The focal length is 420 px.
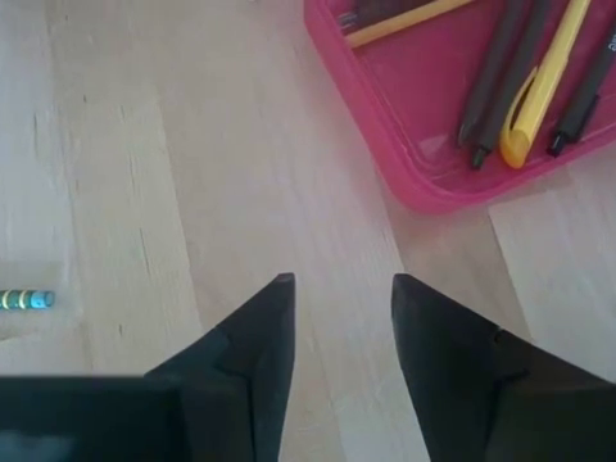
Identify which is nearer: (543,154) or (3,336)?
(3,336)

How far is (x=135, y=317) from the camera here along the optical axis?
0.164m

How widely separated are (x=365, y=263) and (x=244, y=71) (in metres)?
0.105

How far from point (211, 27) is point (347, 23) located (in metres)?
0.068

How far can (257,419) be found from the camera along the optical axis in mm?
62

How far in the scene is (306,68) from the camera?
0.193m

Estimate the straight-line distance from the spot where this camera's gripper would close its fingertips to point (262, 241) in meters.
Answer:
0.073

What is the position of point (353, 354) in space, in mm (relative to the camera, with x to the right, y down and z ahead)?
(18, 50, 165)

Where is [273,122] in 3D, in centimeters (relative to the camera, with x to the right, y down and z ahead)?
(-1.6, -4.9, 18.6)

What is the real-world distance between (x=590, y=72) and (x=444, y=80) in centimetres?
7.2

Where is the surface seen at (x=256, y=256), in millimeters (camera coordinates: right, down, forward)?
(-22, 10, 173)

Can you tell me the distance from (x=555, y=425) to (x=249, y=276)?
0.441 feet

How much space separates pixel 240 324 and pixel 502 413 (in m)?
0.044

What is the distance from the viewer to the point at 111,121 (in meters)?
0.183

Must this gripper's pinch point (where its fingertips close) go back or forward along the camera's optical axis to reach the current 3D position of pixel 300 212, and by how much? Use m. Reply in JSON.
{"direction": "forward", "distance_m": 0.069}

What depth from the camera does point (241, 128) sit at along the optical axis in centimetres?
18.5

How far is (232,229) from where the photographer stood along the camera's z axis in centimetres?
17.5

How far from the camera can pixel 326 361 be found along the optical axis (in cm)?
16.4

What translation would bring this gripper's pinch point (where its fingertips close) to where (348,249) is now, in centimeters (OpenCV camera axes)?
(0.7, -1.0, 6.6)

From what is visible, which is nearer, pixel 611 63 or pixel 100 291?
pixel 100 291

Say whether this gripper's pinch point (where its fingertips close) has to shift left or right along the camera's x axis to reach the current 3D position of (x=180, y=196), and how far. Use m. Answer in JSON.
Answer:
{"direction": "left", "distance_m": 0.065}

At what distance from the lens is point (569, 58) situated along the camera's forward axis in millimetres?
204

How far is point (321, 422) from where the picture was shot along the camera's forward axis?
158 millimetres

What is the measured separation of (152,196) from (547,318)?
17.7cm
